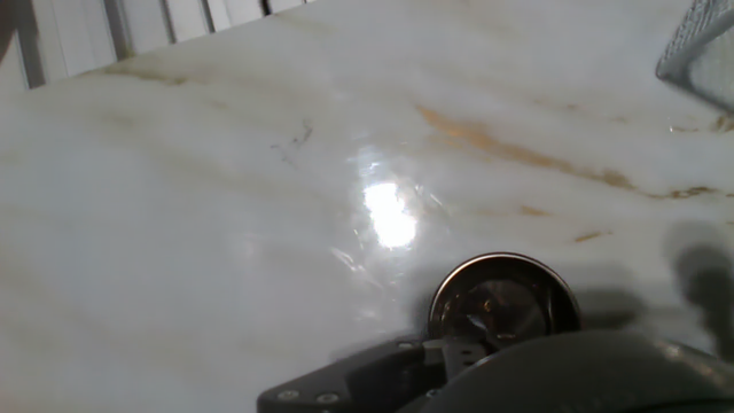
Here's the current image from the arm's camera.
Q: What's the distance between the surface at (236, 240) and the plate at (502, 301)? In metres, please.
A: 0.118
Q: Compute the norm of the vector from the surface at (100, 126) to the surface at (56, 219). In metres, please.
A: 0.047
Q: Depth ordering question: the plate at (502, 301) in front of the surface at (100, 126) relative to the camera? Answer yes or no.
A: yes
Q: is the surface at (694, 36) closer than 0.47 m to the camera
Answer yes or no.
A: yes
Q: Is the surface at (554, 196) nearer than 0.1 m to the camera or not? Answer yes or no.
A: no
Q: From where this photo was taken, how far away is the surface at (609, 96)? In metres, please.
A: 0.227
